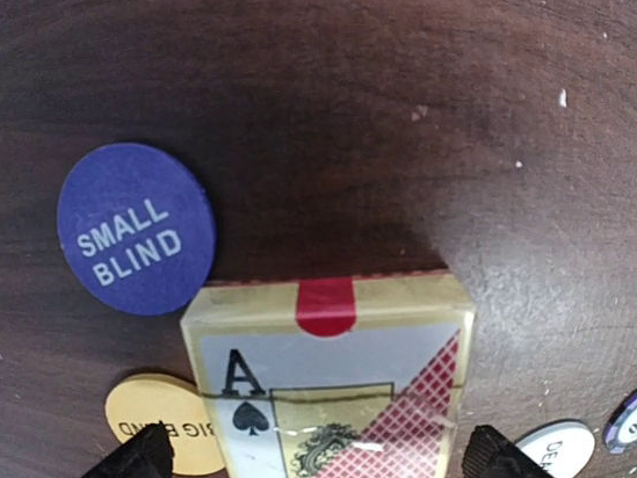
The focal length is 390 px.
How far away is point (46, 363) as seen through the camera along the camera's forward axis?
0.113 m

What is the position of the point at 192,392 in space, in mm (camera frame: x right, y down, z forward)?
(-39, 47, 109)

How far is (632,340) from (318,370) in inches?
4.52

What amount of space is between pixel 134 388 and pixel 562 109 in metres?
0.148

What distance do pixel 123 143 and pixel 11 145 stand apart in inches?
1.63

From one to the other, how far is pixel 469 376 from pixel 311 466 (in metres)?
0.054

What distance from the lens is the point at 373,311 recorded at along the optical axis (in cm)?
8.0

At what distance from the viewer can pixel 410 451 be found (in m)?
0.093

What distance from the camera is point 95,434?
0.124m

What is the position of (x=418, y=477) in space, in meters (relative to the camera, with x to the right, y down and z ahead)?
(0.030, 0.070, 0.097)

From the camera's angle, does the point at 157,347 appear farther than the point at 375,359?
Yes

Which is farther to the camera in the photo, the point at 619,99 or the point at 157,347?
the point at 157,347

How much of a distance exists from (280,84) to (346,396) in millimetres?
73

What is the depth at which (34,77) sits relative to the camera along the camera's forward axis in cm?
8.2

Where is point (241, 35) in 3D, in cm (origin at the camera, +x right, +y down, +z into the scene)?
(-1.7, -4.7, 8.0)

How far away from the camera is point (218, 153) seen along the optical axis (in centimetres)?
8.9

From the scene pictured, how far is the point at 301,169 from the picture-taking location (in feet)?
0.297

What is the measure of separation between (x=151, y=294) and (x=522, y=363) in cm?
11.2

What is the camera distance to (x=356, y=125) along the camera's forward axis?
3.41 inches

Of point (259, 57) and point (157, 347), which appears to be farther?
point (157, 347)

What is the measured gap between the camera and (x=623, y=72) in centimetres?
7.8
